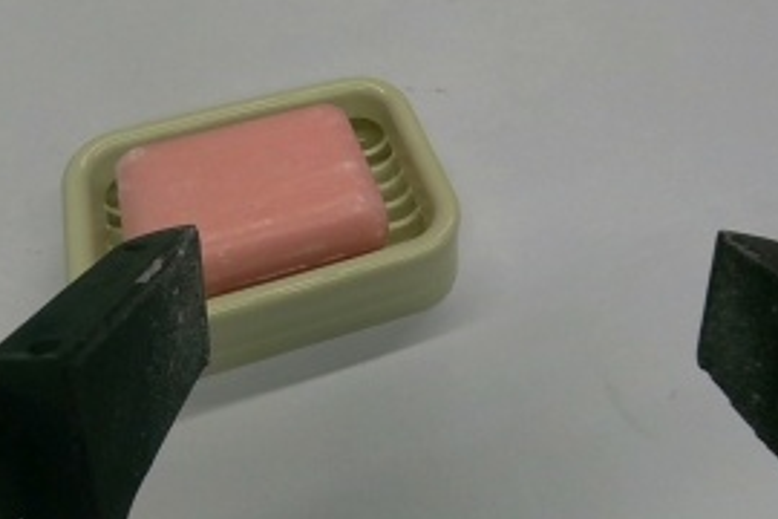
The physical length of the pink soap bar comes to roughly 7.4 cm.
